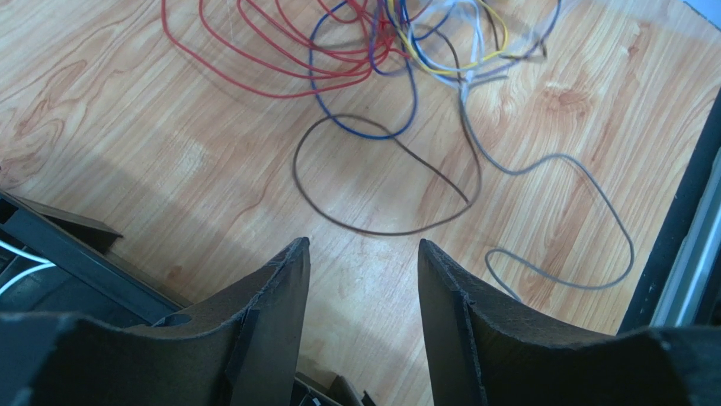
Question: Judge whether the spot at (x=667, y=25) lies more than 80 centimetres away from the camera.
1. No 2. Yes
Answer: 1

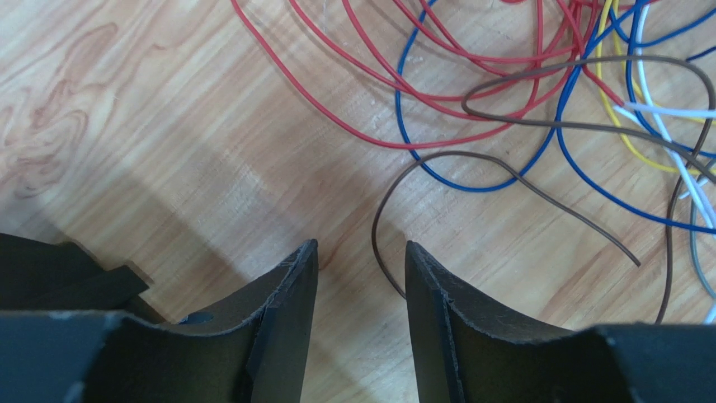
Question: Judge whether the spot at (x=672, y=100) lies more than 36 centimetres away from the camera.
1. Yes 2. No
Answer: 2

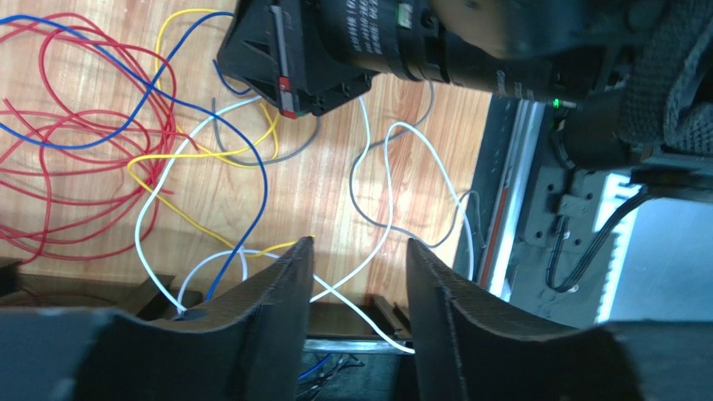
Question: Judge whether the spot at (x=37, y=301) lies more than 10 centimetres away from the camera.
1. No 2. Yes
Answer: 2

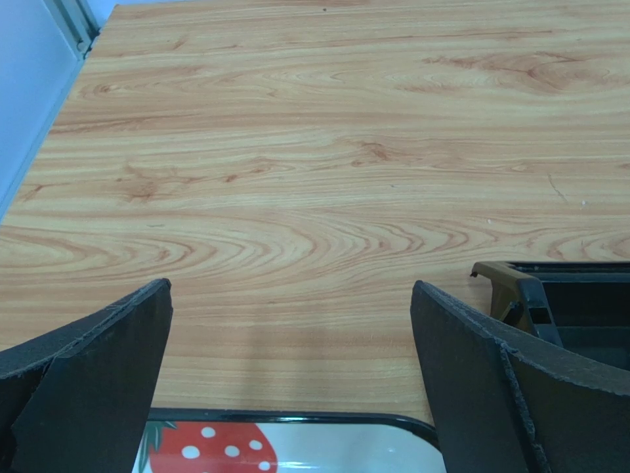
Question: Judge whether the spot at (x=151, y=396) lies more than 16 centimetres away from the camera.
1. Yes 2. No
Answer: 2

